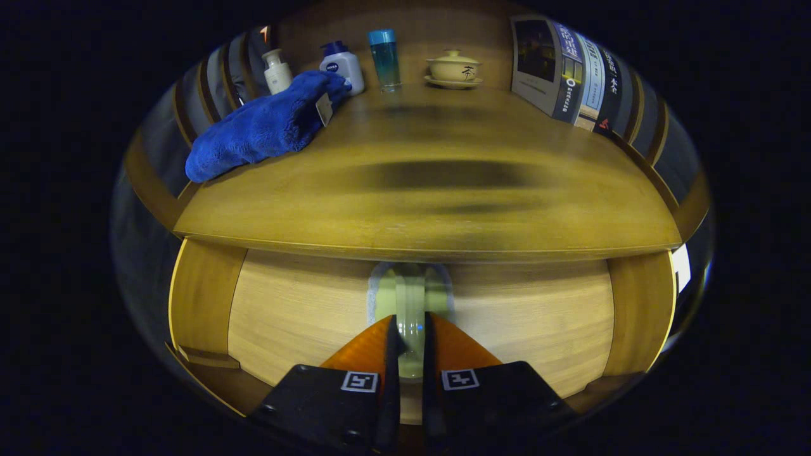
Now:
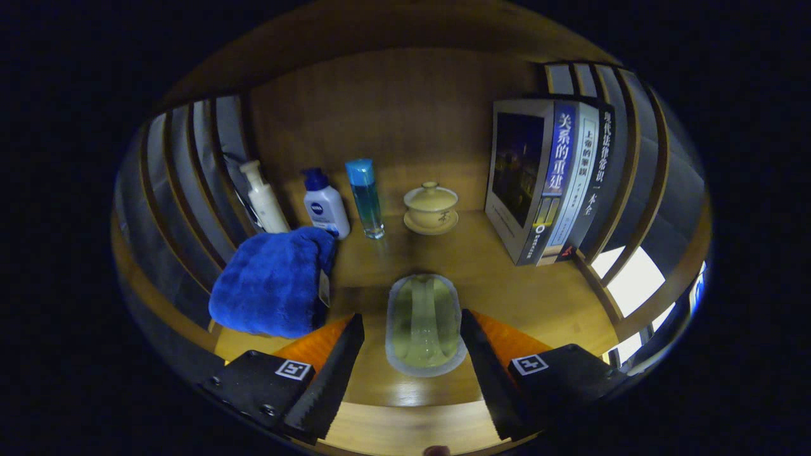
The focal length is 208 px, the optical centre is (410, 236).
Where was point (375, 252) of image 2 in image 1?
[389, 102]
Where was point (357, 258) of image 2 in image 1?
[369, 104]
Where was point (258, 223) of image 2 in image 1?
[267, 95]
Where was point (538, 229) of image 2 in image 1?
[569, 82]
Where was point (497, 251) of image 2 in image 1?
[528, 110]
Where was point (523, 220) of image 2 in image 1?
[551, 76]
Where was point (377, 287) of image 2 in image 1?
[388, 114]
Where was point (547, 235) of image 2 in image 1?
[580, 91]
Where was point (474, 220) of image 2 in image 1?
[500, 92]
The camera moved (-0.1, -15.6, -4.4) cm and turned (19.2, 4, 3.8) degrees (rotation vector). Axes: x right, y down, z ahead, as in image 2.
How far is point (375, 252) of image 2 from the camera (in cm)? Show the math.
Same point in image 1: (389, 102)
Lens distortion: too large to triangulate
Depth ≈ 32.6 cm
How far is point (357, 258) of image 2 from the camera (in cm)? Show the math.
Same point in image 1: (369, 104)
Lens distortion: too large to triangulate
Depth ≈ 31.5 cm
